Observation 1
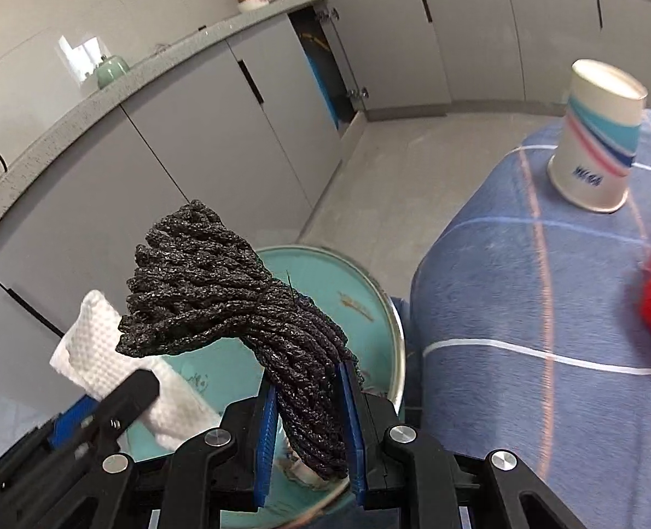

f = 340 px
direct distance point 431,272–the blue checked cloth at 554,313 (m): 0.081
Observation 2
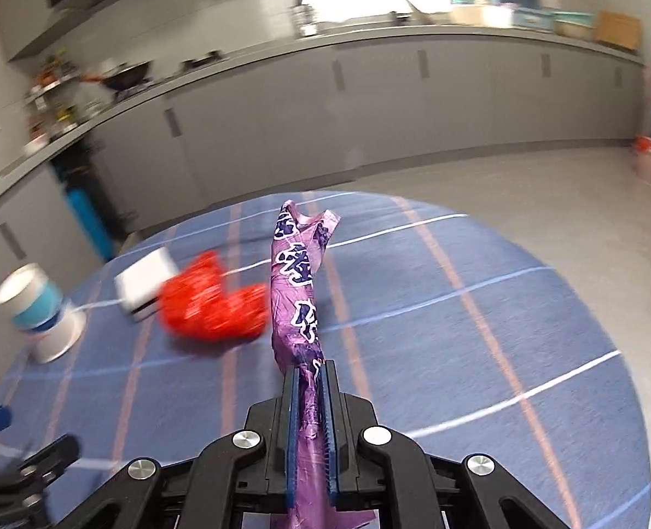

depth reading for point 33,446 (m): 0.178
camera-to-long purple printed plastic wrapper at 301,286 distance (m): 0.150
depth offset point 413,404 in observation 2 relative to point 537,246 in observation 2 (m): -0.968
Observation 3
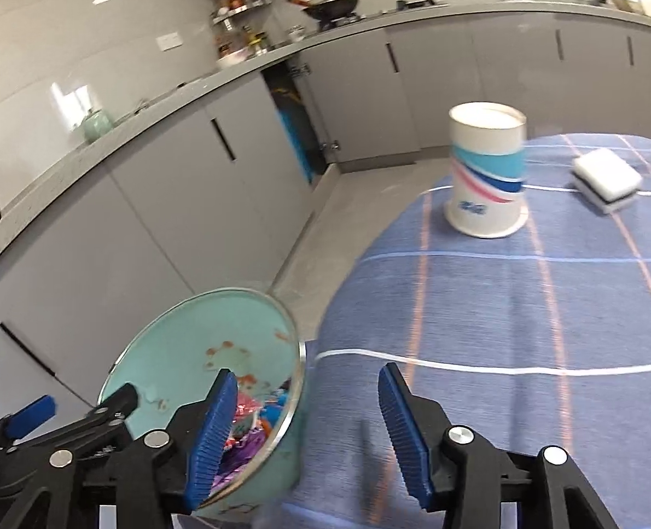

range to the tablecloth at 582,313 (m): 0.164
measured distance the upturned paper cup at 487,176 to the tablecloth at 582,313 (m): 0.110
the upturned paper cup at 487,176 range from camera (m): 0.207
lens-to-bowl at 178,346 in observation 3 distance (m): 0.341
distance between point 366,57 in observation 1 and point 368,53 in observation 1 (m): 0.021
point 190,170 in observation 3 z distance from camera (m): 0.829
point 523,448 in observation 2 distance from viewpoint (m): 0.138
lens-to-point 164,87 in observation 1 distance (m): 0.594
